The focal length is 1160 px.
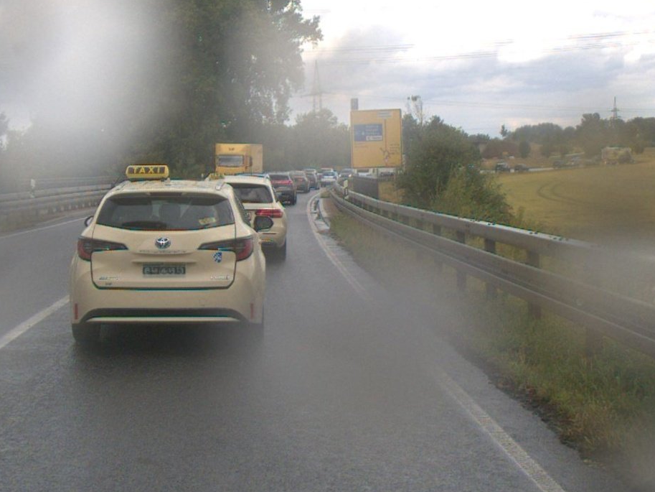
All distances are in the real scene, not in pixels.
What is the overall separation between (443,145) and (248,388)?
83.9 ft

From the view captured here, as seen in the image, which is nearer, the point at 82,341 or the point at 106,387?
the point at 106,387

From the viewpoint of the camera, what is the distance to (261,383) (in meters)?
9.81

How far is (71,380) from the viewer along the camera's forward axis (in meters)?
8.80

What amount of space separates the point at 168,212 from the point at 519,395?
3.73 m

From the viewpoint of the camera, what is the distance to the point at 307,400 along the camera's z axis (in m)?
8.08

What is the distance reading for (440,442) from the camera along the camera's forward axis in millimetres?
6894

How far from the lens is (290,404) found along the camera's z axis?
793 cm

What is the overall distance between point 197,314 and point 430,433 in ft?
10.7

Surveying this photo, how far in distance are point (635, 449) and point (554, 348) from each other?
3225mm

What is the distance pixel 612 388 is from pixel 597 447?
1.08m

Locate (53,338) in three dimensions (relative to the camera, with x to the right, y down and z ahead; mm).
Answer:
(-2561, 828, 10760)

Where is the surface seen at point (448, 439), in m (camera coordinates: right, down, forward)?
(0.70, 1.08, 6.95)

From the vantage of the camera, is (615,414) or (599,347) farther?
(599,347)

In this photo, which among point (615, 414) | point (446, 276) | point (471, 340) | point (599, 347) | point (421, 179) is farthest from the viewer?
point (421, 179)

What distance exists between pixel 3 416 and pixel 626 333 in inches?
171

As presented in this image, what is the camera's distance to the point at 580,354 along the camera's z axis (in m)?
9.41

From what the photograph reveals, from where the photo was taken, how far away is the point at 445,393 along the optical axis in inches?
328

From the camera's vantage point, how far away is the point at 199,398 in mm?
7883

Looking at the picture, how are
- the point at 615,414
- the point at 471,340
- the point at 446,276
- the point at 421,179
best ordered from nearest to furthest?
1. the point at 615,414
2. the point at 471,340
3. the point at 446,276
4. the point at 421,179

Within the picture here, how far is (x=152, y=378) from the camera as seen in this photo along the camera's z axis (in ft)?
29.8

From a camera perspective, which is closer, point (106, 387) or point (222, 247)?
point (106, 387)

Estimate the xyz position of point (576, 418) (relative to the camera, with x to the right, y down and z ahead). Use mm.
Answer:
(1529, 1009, 7324)
